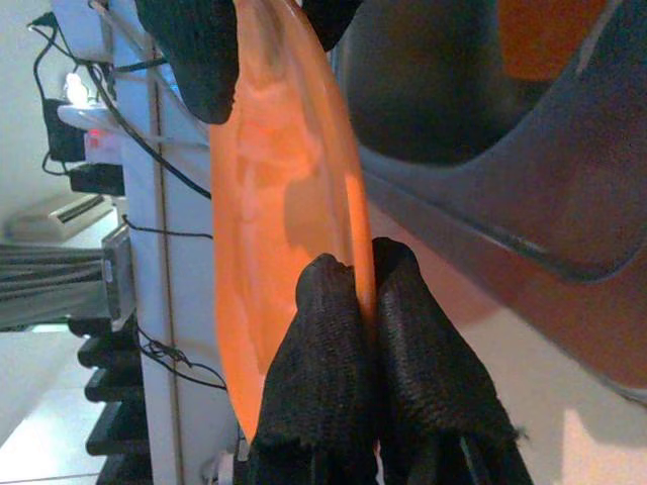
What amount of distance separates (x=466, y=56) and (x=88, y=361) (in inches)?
25.52

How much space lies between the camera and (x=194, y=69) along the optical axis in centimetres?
11.0

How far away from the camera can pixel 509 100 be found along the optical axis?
36.2 centimetres

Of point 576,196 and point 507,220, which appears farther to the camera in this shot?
point 507,220

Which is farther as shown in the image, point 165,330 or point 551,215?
point 165,330

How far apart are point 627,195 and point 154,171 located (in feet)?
1.573

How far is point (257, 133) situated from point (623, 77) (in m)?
0.135

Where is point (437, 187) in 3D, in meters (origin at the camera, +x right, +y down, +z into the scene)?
(0.052, -0.029, 0.189)

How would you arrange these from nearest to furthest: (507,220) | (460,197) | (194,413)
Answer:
1. (507,220)
2. (460,197)
3. (194,413)

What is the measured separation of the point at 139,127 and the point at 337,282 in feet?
1.509

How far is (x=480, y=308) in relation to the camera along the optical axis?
0.153 metres

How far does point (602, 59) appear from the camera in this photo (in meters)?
0.097

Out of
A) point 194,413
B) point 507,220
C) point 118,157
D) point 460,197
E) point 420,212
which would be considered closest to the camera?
point 507,220

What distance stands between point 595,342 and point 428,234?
0.103 meters

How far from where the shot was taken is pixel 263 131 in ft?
0.578

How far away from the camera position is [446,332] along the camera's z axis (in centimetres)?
6.6

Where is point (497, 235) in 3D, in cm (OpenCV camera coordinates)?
(6.0, -0.5, 14.1)

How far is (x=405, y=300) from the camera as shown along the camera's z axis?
0.233 feet

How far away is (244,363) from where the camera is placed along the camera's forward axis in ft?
0.747

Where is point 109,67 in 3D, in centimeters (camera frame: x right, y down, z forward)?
(-23.5, -19.7, 43.0)

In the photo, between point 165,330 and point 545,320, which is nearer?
point 545,320

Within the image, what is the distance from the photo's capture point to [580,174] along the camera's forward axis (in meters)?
0.104

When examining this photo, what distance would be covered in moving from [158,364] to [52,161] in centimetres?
29.7
